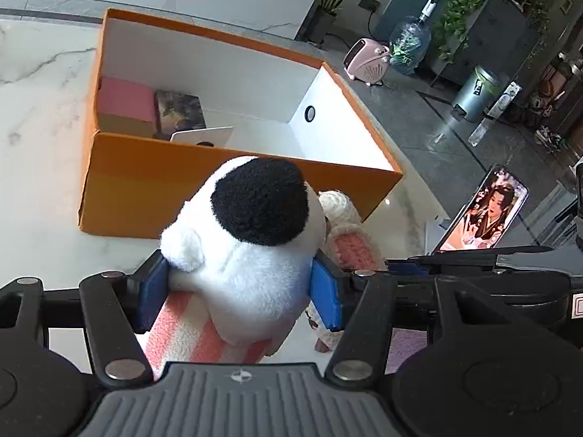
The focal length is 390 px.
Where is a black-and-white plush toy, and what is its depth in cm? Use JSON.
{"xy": [240, 247], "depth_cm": 12.2}
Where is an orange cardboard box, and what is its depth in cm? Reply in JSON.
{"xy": [283, 102], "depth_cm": 51.5}
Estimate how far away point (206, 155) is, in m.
0.281
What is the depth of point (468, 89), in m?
2.394
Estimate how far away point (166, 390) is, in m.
0.054
